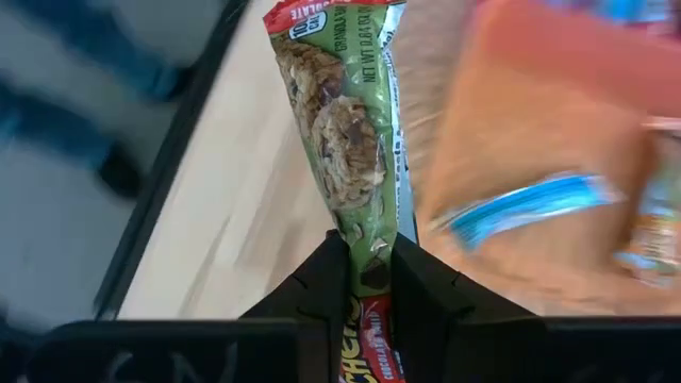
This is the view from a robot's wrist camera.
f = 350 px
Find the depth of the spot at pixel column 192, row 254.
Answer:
Relative to the camera, the spot at pixel column 192, row 254 sits at a depth of 26.0 centimeters.
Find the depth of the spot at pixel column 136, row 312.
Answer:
Relative to the camera, the spot at pixel column 136, row 312 sits at a depth of 25.1 centimeters.
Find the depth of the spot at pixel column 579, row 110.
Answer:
Relative to the camera, the spot at pixel column 579, row 110 sits at a depth of 28.7 centimeters.
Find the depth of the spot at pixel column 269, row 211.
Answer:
Relative to the camera, the spot at pixel column 269, row 211 sits at a depth of 26.8 centimeters.
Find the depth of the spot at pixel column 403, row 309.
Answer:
Relative to the camera, the spot at pixel column 403, row 309 sits at a depth of 8.4 centimeters.
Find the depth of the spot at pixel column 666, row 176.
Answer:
Relative to the camera, the spot at pixel column 666, row 176 sits at a depth of 25.3 centimeters.
